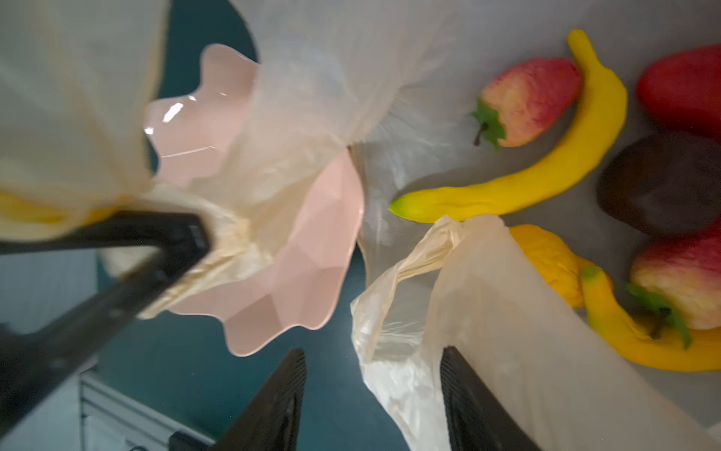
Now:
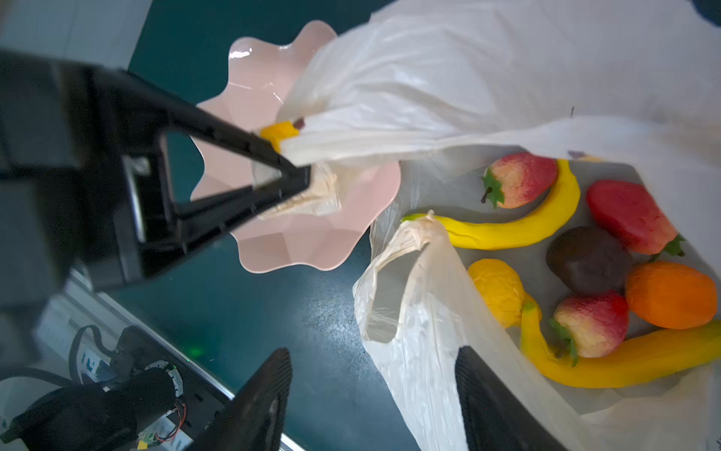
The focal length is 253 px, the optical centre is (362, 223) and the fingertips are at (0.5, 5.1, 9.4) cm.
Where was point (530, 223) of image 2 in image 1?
[559, 159]
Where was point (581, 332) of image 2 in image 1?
[685, 294]
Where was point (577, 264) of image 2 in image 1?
[651, 195]
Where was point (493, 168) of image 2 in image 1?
[485, 94]
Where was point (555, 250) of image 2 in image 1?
[610, 185]
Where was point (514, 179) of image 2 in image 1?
[516, 100]
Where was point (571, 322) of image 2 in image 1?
[664, 283]
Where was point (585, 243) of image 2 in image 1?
[655, 161]
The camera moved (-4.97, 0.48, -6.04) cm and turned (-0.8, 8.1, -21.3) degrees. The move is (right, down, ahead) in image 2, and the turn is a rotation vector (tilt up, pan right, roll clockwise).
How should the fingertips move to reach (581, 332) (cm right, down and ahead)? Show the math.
Match in image 1: (685, 294)
Lens distortion: small, but non-square pixels can throw off triangulation
Depth ≈ 24.9 cm
Right of the camera ≈ 21.6 cm
Down from the camera ≈ 10.1 cm
From the fingertips = (right, down, depth) − fingertips = (21.6, 10.1, 24.9) − (0.5, 5.1, 9.4) = (21.1, 5.0, 15.5) cm
Is that point where the fingertips would close? no
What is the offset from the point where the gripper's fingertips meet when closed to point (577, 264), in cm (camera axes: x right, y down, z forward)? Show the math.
Match in image 1: (651, 195)
Lens distortion: small, but non-square pixels can throw off triangulation
Depth ≈ 24.5 cm
Right of the camera ≈ 20.9 cm
Down from the camera ≈ 3.7 cm
From the fingertips = (right, down, depth) − fingertips = (20.9, 3.7, 24.5) − (0.5, 5.1, 9.4) = (20.4, -1.4, 15.1) cm
Is that point where the fingertips would close? no
